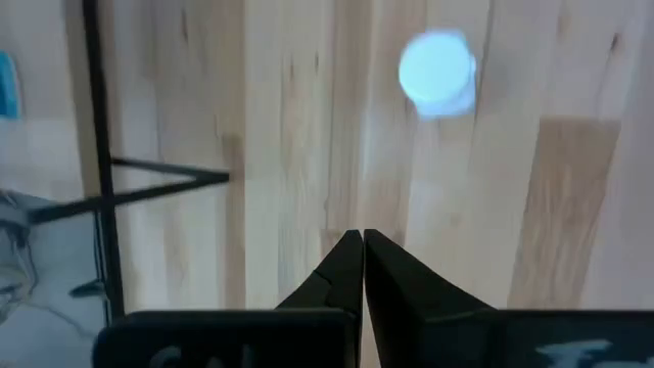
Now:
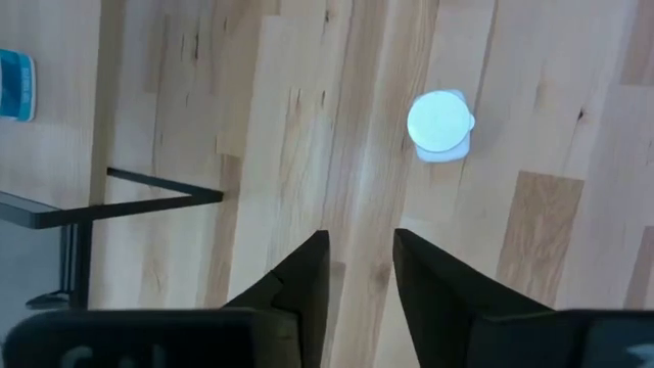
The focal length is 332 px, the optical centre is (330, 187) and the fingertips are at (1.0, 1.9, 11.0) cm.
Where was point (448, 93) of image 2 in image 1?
[442, 32]
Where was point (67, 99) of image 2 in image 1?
[49, 92]
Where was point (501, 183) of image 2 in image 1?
[520, 133]
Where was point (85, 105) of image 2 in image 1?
[64, 96]
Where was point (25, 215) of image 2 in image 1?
[19, 211]
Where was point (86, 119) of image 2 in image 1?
[68, 112]
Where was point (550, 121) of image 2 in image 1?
[576, 55]
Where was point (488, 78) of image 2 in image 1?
[500, 11]
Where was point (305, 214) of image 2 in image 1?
[311, 189]
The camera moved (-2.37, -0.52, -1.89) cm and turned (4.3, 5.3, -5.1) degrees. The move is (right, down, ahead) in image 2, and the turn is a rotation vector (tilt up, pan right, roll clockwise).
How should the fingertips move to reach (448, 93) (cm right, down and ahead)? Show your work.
In image 1: (442, 32)
Lens distortion: small
Without the rotation = (442, 32) rotated by (-4.3, -5.3, 5.1) degrees = (417, 74)
Shift in x = 417 - 448 = -31 px
Pixels from centre = 417 - 330 = 87 px
Depth = (focal length · move right - pixels from centre · move ahead) / shift = (332 · (-2.37) - 87 · (-1.89)) / (-31) = (-786.84 - (-164.43)) / (-31) = -622.41 / (-31) = 20.1 cm
Right of the camera = (x - centre x) · depth / focal length = (448 - 330) · 20.1 / 332 = 7.1 cm
Down from the camera = (y - centre y) · depth / focal length = (93 - 187) · 20.1 / 332 = -5.7 cm
From the fingertips = (right, down, depth) - fingertips = (7.1, -5.7, 20.1) - (1.0, 1.9, 11.0) = (6.1, -7.6, 9.1) cm
Is that point where the fingertips would close? no
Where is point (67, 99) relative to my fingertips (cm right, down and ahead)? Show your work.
In image 1: (49, 92)
Lens distortion: small
Without the rotation = (49, 92) rotated by (-4.3, -5.3, 5.1) degrees = (9, 84)
Shift in x = 9 - 67 = -58 px
Pixels from centre = 9 - 330 = -321 px
Depth = (focal length · move right - pixels from centre · move ahead) / shift = (332 · (-2.37) - (-321) · (-1.89)) / (-58) = (-786.84 - 606.69) / (-58) = -1393.53 / (-58) = 24.0 cm
Right of the camera ≈ -19.2 cm
Down from the camera ≈ -6.5 cm
From the fingertips = (right, down, depth) - fingertips = (-19.2, -6.5, 24.0) - (1.0, 1.9, 11.0) = (-20.2, -8.4, 13.0) cm
Is that point where the fingertips would close? no
